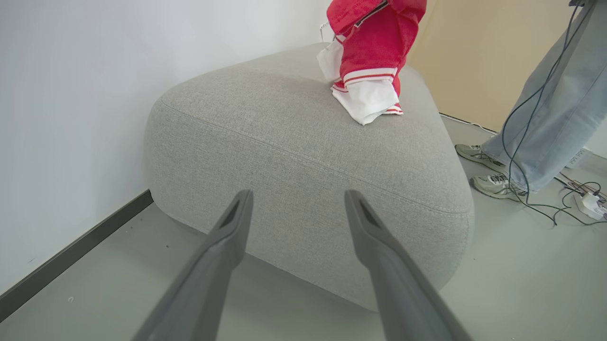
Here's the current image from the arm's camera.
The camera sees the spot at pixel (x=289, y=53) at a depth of 63.8cm.
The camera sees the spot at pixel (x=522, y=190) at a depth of 92.8cm.
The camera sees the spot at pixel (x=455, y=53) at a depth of 143.3cm.
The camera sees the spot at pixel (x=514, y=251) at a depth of 71.5cm.
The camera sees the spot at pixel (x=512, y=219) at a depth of 85.4cm.
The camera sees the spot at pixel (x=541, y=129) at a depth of 80.2cm.
